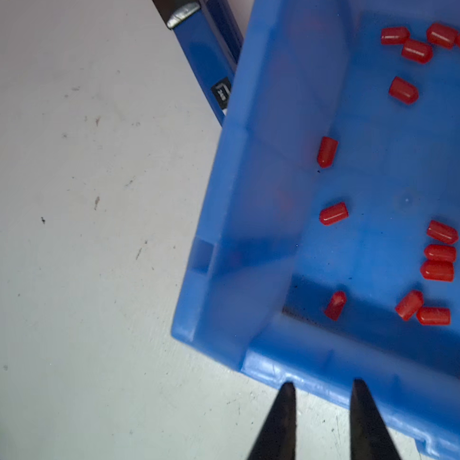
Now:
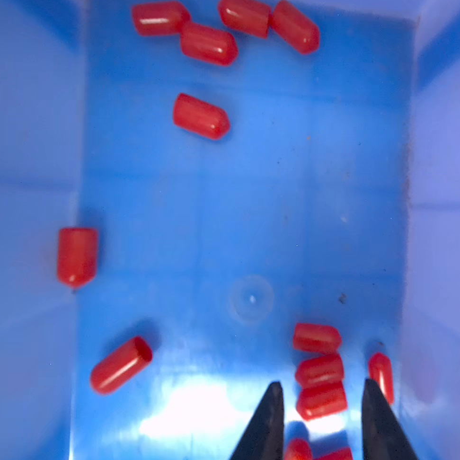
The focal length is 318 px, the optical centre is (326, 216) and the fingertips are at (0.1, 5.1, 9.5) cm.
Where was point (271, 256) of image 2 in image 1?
[423, 178]
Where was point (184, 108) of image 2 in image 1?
[396, 84]
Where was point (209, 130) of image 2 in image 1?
[406, 98]
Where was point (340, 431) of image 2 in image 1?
[445, 294]
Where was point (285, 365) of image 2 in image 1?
[419, 243]
